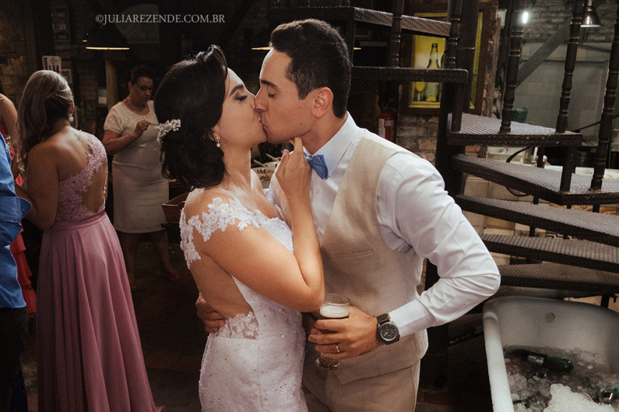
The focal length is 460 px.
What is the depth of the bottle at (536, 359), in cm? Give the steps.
Edges: (507, 352), (573, 367)
True size ≈ 30.4 cm
Size in the image = √((573 - 507)² + (367 - 352)²) = 68 px
Depth = focal length × true size / size in the image = 460 × 30.4 / 68 = 205.6 cm
